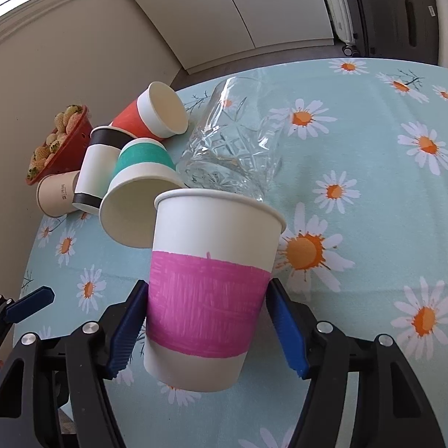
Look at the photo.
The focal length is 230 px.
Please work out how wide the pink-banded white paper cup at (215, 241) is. 5.5cm
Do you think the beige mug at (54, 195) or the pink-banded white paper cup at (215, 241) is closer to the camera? The pink-banded white paper cup
